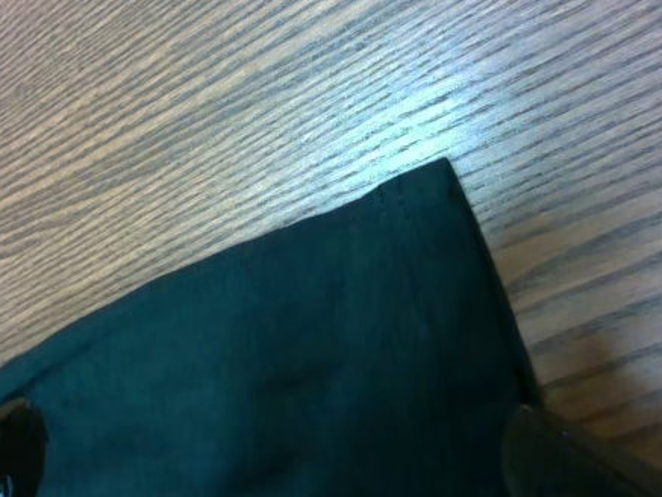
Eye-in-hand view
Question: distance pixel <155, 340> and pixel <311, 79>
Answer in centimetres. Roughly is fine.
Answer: about 11cm

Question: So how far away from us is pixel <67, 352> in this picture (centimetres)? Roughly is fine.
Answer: about 19cm

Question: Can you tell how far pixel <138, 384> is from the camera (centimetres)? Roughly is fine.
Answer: about 18cm

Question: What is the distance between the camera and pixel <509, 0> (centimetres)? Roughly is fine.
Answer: about 14cm

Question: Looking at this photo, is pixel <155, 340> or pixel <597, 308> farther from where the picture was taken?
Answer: pixel <155, 340>

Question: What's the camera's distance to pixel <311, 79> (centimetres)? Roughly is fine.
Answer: about 16cm

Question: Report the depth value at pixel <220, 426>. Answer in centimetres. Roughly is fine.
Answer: about 17cm

